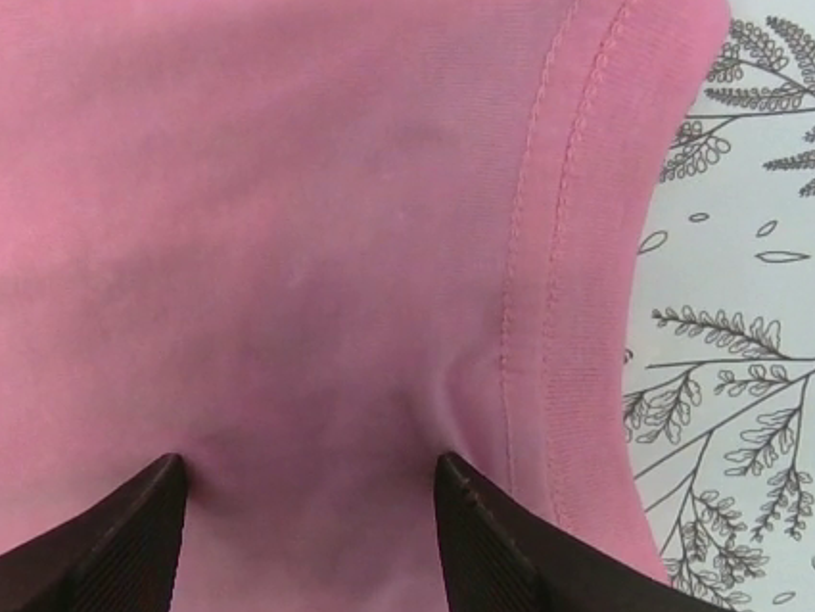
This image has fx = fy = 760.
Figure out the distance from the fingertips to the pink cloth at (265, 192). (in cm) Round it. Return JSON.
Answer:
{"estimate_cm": 5}
